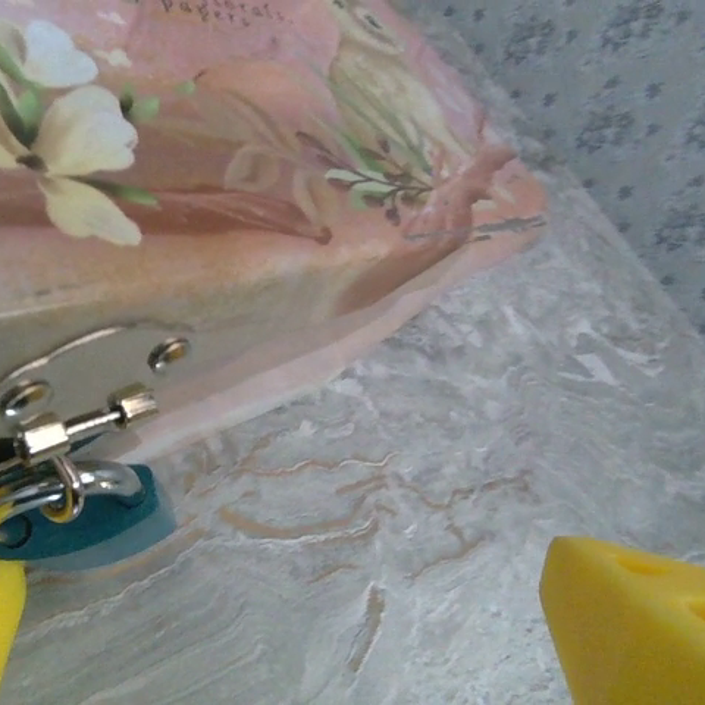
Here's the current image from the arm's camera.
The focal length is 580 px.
wrist cam says up or down from the gripper's centerline for the metal hasp @ (47,432)?
Up
The teal padlock @ (82,526) — how much sideways and how much up or down to line up?
0.029 metres left, 0.013 metres up
left/right distance from the fingertips to the metal hasp @ (47,432)
0.026 metres left
